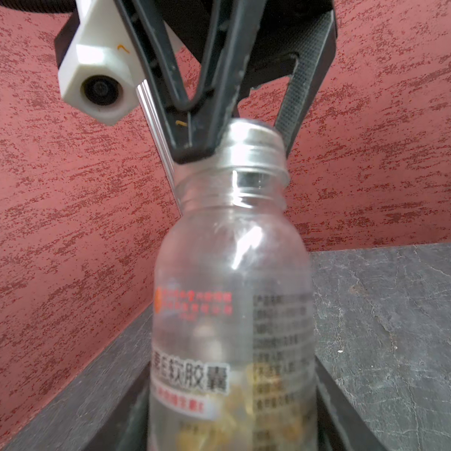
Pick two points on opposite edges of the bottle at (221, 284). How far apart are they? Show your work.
True size ≈ 4.4 cm
Edges: (154, 284), (311, 284)
Size in pixels = 311 - 154 = 157 px
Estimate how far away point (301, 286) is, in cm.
6.9
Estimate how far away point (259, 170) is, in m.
0.071
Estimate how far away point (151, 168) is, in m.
0.704
